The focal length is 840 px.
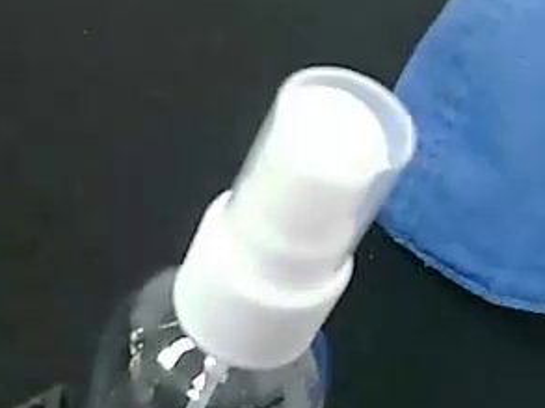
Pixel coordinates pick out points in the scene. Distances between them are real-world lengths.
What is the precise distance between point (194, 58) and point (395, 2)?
83 mm

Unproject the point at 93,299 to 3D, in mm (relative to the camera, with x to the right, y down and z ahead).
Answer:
(-49, 26, 226)

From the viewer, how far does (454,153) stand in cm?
25.8

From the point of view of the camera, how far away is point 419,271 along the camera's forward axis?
10.13 inches

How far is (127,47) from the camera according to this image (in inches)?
11.17

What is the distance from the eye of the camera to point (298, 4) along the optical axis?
31.3cm

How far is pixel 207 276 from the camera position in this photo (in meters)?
0.122

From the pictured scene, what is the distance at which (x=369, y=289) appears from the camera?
0.250 metres

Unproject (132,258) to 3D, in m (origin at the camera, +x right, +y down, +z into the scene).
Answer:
(-0.039, 0.015, 0.236)

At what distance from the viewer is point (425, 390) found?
0.234m

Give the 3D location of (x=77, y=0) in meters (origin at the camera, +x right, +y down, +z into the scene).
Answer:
(-0.067, -0.069, 0.291)

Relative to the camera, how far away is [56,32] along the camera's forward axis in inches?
11.06

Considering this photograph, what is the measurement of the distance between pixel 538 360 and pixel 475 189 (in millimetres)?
52

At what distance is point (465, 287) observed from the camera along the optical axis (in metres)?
0.257

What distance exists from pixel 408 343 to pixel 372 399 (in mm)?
21

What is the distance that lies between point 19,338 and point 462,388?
4.77 inches
